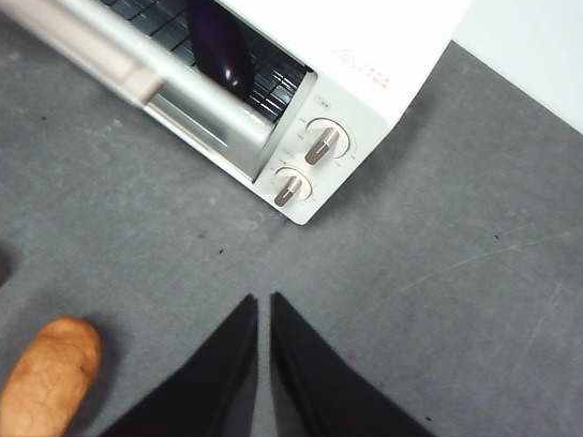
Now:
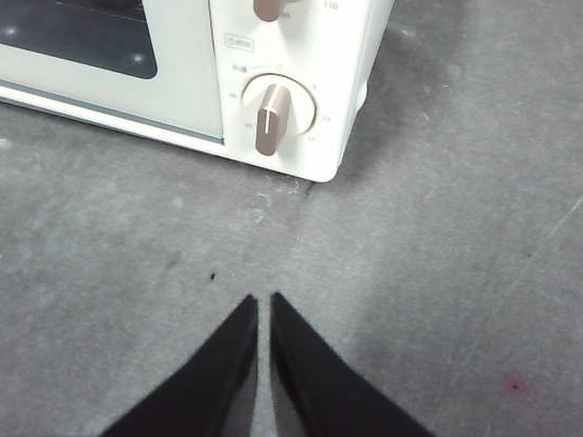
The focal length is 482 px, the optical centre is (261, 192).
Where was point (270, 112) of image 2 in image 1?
[290, 191]
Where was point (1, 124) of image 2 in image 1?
[116, 109]
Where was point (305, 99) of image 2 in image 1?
[308, 188]
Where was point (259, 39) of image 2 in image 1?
[299, 157]
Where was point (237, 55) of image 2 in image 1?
[284, 156]
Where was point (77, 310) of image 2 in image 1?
[146, 244]
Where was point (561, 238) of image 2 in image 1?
[403, 294]
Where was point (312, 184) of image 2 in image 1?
[288, 218]
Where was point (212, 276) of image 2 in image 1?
[221, 251]
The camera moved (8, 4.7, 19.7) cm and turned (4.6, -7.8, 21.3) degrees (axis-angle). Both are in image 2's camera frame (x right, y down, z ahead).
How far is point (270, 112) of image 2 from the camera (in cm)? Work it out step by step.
Match in image 1: (290, 191)
Lens distortion: small
Without the rotation = (290, 191) rotated by (-4.6, 7.8, -21.3) degrees = (360, 206)
Parallax in y = 206 − 112 = 94 px
Pixels from centre = 206 − 192 = 14 px
Depth = (focal length × move down − pixels from centre × move ahead) / parallax = (482 × 4.7 − 14 × 19.7) / 94 = (2265.4 − 275.8) / 94 = 1989.6 / 94 = 21.2 cm
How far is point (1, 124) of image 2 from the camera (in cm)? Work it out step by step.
Match in image 1: (116, 109)
Lens distortion: small
Without the rotation = (116, 109) rotated by (-4.6, 7.8, -21.3) degrees = (172, 194)
Parallax in x = 172 − 1 = 171 px
Pixels from centre = 172 − 261 = -89 px
Depth = (focal length × move right − pixels from centre × move ahead) / parallax = (482 × 8 − (-89) × 19.7) / 171 = (3856 − (-1753.3)) / 171 = 5609.3 / 171 = 32.8 cm
